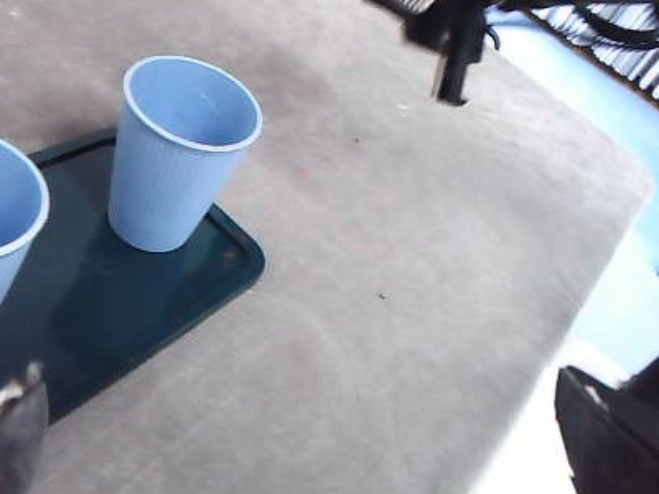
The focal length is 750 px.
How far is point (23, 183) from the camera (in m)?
0.357
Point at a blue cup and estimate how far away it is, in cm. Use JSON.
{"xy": [170, 163], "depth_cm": 42.8}
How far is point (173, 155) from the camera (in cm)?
42.1
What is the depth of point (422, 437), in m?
0.486
